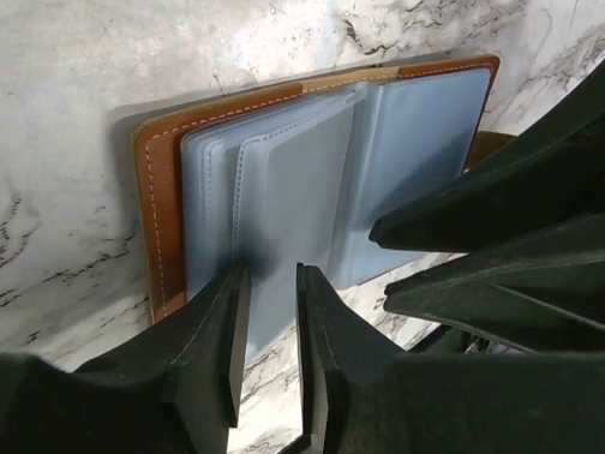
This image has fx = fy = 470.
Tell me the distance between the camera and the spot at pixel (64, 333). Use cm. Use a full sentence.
The image puts the spot at pixel (64, 333) at a depth of 13.4 cm.

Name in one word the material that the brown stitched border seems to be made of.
Leather

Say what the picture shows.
Black gripper fingers reach over an open brown wallet-like item with pale blue-grey panels inside, lying on a marbled white and grey surface.

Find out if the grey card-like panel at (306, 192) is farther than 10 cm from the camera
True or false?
true

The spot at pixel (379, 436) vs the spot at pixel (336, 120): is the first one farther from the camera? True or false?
false

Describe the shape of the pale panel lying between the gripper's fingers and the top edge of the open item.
It is a flat rectangle with rounded corners.

